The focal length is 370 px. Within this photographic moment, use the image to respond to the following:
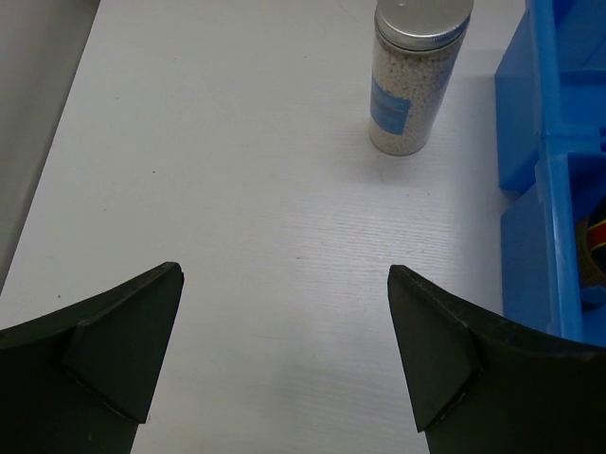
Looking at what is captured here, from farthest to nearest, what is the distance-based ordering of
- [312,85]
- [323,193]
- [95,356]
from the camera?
[312,85] > [323,193] > [95,356]

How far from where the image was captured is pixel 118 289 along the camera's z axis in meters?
0.112

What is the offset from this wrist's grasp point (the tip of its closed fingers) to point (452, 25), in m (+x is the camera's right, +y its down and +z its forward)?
(0.098, -0.139, 0.069)

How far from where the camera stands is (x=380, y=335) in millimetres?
314

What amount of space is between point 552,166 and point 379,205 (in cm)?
14.7

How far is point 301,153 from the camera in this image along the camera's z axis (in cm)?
37.4

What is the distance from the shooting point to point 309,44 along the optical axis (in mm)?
413

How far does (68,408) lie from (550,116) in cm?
28.3

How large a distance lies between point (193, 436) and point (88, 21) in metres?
0.547

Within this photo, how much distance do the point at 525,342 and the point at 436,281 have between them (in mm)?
263

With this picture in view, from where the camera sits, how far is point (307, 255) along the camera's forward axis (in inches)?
13.50

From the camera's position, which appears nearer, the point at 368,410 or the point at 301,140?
the point at 368,410

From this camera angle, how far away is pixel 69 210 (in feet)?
1.299

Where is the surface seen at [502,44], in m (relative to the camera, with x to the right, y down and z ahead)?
(0.212, -0.191, 0.378)

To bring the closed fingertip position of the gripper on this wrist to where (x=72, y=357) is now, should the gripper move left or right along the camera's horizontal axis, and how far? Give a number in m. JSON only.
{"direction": "left", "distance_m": 0.044}

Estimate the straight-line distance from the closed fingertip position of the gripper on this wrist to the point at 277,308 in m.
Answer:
0.191

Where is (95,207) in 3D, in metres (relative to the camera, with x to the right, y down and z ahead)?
(-0.213, -0.025, 0.392)

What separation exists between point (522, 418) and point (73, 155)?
472 mm

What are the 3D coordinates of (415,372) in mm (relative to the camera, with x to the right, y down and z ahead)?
(37, 44, 114)

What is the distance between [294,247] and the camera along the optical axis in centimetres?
34.7

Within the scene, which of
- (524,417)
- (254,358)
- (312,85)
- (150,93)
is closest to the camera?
(524,417)

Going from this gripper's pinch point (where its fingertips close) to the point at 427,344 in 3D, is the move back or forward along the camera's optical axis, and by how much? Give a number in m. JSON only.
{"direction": "back", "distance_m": 0.047}

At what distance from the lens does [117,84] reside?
0.437 meters

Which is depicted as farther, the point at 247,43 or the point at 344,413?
the point at 247,43

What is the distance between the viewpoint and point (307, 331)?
0.323m

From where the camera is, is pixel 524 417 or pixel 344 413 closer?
pixel 524 417

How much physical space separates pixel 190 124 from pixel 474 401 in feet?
1.288
